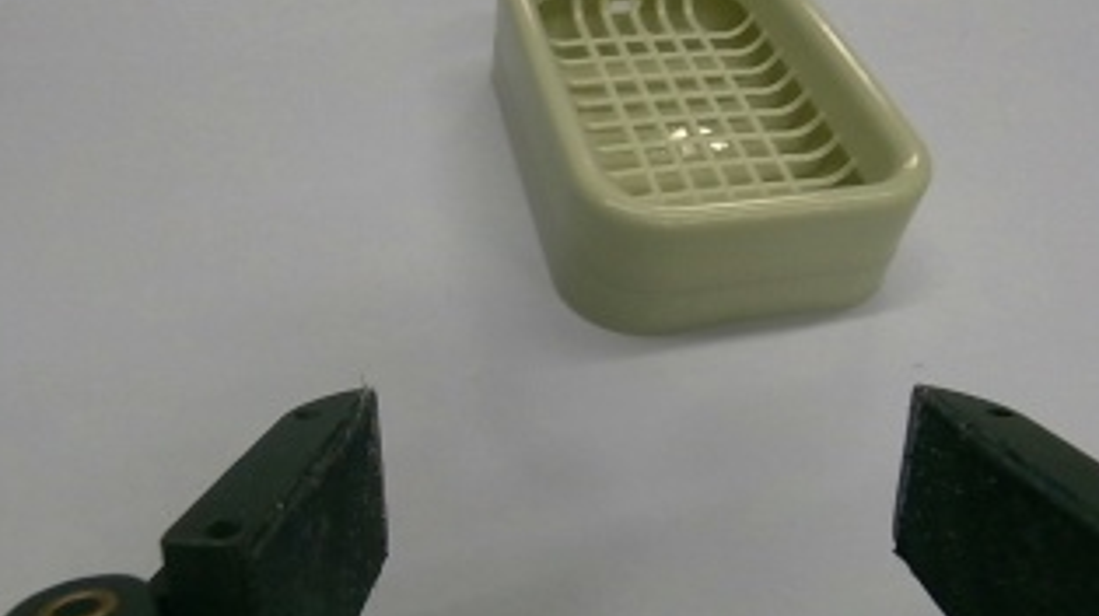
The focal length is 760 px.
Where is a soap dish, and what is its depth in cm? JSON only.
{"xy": [719, 155], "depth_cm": 19.5}
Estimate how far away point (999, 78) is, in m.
0.25
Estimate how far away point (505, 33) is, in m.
0.20
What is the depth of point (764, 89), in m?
0.21
